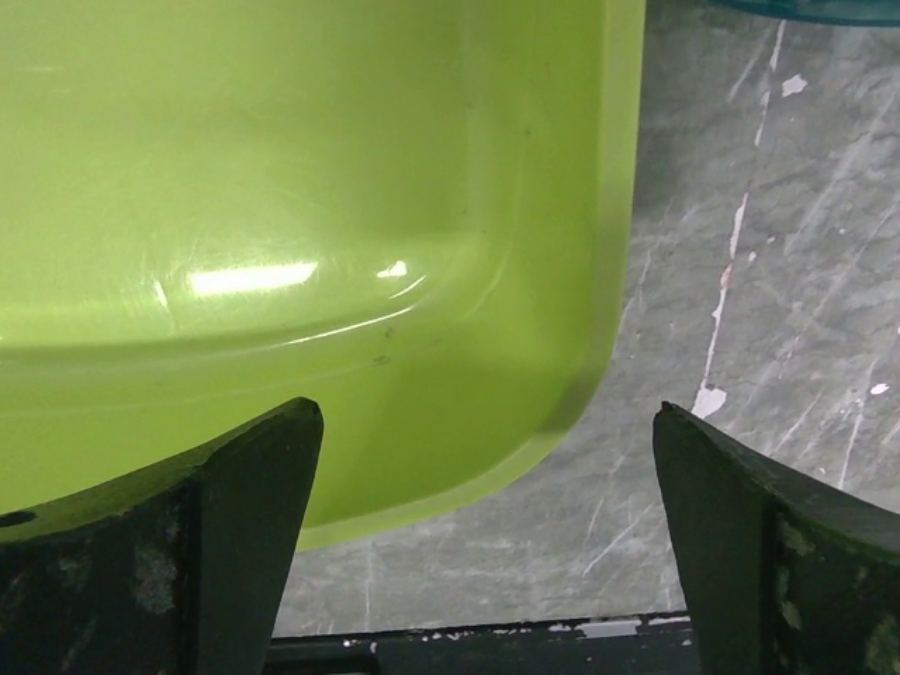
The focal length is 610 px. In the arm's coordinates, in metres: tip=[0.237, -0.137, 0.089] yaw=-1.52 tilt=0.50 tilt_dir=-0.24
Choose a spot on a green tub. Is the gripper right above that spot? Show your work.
Green tub: at (272, 200)
Going straight down, the gripper lands at: (459, 304)
Error right in the picture ≈ -0.060 m
Error up in the picture ≈ 0.037 m
Picture right, in the arm's axes = (cos(yaw), sin(yaw)) = (cos(-1.52), sin(-1.52)) = (0.051, -0.999)
Picture up, in the arm's axes = (-sin(yaw), cos(yaw)) = (0.999, 0.051)
Move = error right · picture right + error up · picture up = -0.060 · (0.051, -0.999) + 0.037 · (0.999, 0.051) = (0.034, 0.062) m
Target = tip + move = (0.237, -0.137) + (0.034, 0.062) = (0.271, -0.075) m
Distance to move = √(0.034² + 0.062²) = 0.071 m
Lined up (within 0.02 m)? 0.071 ≥ 0.02, so no
